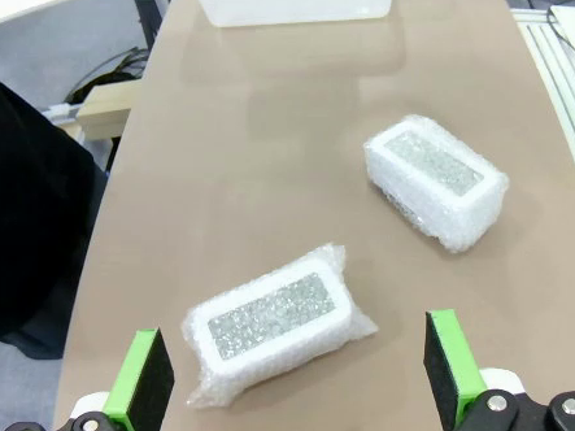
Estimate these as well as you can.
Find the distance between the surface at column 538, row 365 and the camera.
Maybe 39.9 centimeters.
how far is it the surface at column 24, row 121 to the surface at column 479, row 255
Estimated: 64.7 centimeters.
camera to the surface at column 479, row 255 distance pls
Somewhere near 47.0 centimeters.
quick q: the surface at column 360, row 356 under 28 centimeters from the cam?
no
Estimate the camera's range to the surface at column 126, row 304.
The depth is 49.2 centimeters.
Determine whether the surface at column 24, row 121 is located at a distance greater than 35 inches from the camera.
no
